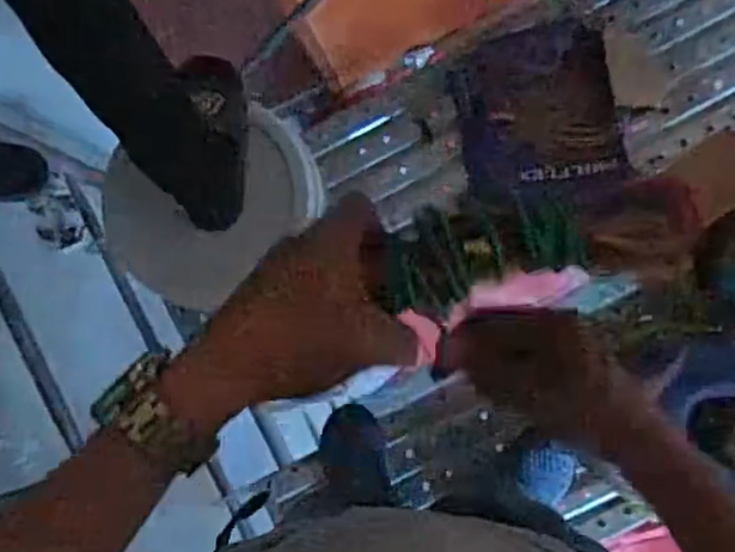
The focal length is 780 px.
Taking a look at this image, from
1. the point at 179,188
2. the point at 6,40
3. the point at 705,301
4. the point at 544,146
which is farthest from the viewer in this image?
the point at 544,146

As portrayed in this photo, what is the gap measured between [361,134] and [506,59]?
0.302m

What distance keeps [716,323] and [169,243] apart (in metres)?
0.863

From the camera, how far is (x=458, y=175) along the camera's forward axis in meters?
1.468

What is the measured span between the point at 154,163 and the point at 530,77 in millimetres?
674

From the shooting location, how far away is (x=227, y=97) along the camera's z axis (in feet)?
3.654

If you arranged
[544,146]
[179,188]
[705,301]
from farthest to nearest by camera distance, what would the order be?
[544,146], [705,301], [179,188]

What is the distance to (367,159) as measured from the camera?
1.507 metres

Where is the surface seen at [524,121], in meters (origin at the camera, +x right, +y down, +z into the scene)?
(0.283, -0.279, 1.397)

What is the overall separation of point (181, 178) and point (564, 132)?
684 millimetres

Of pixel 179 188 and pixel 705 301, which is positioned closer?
pixel 179 188

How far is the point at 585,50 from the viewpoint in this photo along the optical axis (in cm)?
136.1

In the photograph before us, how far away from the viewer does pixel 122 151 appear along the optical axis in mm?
1065

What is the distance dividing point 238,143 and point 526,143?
0.540 m

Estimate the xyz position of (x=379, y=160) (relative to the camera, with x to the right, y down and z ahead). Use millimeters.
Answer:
(25, -221, 1508)

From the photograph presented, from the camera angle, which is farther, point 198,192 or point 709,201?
point 709,201

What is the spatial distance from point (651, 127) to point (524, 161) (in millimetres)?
250

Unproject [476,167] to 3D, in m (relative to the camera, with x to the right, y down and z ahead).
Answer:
(0.203, -0.201, 1.442)

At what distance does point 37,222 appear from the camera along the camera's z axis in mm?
1007

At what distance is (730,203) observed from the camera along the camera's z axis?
4.260ft

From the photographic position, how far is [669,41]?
4.965 ft

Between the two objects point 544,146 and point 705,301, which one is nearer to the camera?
point 705,301

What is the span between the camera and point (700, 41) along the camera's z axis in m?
1.495
